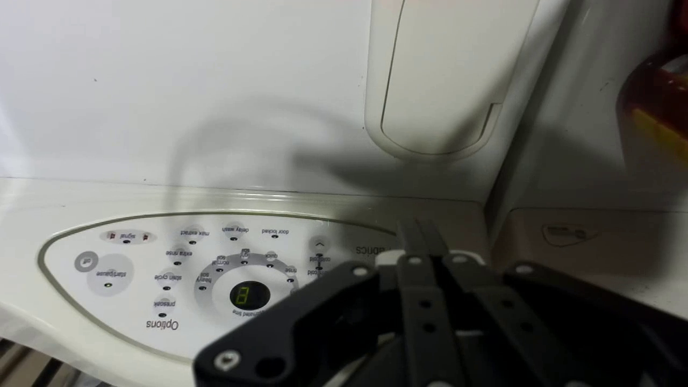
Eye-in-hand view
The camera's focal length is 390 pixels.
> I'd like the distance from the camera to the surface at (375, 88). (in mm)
Approx. 329mm.
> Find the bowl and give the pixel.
The camera can't see the bowl from here.
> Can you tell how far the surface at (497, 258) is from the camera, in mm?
Approx. 449mm.
